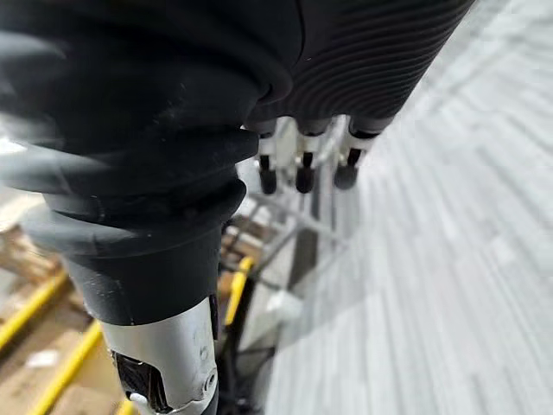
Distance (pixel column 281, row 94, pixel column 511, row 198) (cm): 92
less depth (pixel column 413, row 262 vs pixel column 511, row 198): pixel column 511, row 198
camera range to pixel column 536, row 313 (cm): 53
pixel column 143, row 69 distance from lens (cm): 4
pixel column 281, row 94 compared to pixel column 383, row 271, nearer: pixel column 281, row 94
